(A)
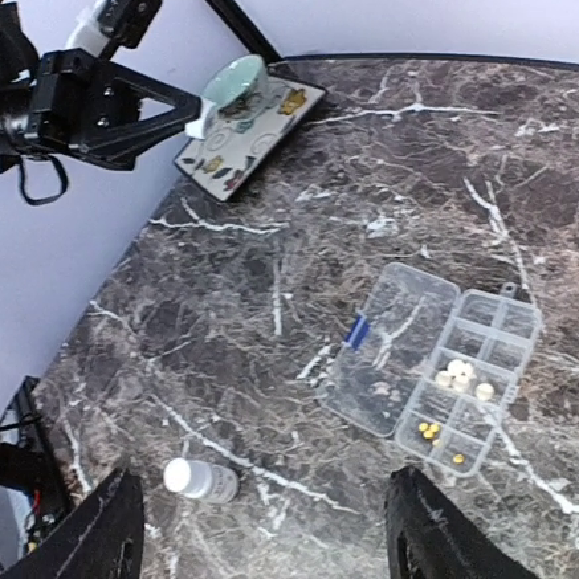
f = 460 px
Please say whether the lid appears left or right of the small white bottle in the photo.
right

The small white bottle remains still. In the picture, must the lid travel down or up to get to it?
down

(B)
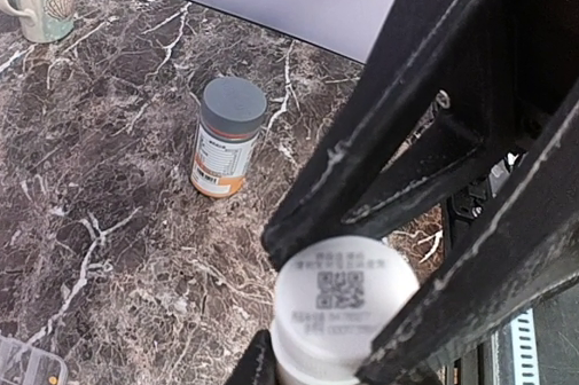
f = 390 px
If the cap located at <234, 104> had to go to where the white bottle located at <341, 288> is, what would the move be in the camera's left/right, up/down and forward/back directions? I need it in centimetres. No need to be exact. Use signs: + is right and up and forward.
(7, -5, -23)

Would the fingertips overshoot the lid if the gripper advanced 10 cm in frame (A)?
No

